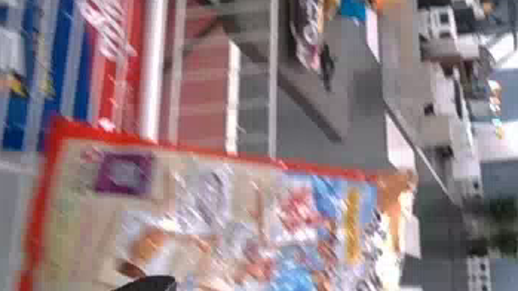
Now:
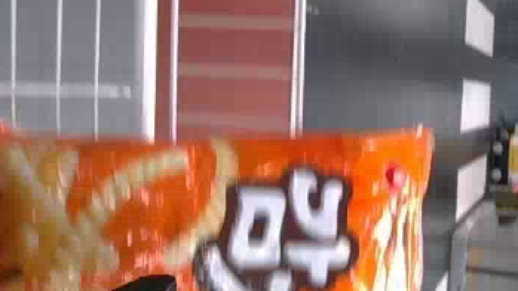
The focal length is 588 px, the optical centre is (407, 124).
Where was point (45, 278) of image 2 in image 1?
out of view
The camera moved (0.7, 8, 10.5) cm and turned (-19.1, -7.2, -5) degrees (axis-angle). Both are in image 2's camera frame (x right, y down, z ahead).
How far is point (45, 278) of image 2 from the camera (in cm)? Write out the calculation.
Same point in image 1: out of view, so can't triangulate
Depth by eye ≈ 16.8 cm
